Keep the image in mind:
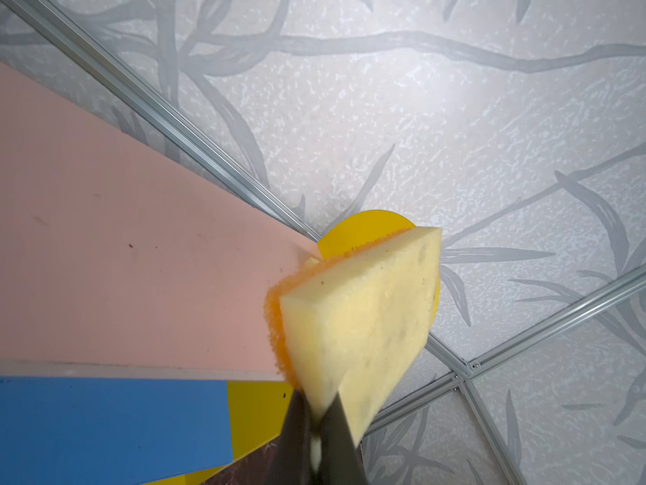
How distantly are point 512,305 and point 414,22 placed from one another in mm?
640

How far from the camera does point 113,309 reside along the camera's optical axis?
5.82 inches

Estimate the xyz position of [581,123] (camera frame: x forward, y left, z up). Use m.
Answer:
(0.458, -0.425, 0.184)

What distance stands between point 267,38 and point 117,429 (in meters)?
0.50

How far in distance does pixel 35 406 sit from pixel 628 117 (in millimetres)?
904

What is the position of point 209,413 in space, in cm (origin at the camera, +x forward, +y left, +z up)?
(41.7, 17.6, -24.7)

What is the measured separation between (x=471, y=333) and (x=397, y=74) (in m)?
0.64

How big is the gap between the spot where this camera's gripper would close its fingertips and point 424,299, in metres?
0.08

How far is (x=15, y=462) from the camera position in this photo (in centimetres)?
25.3

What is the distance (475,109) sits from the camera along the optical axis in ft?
1.43

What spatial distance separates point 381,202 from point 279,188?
189 mm

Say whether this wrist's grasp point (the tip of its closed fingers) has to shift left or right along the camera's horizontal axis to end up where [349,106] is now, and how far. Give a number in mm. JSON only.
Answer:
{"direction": "right", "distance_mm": 42}

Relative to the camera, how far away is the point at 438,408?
0.81 m

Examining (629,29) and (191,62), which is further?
(629,29)

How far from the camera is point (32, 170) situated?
0.16 m

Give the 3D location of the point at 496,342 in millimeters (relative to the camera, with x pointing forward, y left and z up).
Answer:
(766, -479, -259)

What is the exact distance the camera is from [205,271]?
0.22m

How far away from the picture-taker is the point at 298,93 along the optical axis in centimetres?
39.8

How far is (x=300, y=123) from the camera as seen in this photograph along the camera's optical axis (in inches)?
16.53

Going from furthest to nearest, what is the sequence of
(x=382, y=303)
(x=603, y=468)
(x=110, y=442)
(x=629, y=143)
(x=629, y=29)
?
(x=603, y=468)
(x=629, y=143)
(x=629, y=29)
(x=110, y=442)
(x=382, y=303)

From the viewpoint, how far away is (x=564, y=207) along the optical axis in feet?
1.80

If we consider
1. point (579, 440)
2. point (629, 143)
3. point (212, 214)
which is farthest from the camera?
point (579, 440)

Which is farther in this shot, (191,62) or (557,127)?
(557,127)

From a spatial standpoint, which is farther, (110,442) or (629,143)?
(629,143)

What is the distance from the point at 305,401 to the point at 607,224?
78.2 cm

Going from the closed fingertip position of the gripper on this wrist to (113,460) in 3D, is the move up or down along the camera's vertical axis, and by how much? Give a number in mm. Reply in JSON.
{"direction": "down", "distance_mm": 183}

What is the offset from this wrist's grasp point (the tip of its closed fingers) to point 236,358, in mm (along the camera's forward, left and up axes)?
(97, 58, -26)
